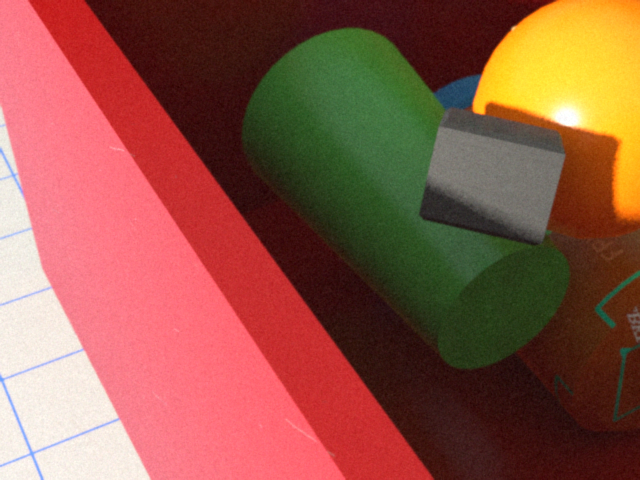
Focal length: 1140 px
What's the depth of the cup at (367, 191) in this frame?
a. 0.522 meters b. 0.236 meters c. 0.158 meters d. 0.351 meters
d
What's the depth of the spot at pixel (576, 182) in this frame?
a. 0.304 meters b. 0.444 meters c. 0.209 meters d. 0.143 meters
a
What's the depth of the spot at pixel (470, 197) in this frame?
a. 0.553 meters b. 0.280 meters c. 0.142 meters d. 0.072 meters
b
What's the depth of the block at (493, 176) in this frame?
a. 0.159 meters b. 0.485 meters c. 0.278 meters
c
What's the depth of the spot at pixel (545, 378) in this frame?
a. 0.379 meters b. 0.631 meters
a
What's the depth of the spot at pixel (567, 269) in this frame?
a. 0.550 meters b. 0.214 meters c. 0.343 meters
c
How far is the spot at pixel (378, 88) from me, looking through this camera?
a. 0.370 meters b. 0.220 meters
a
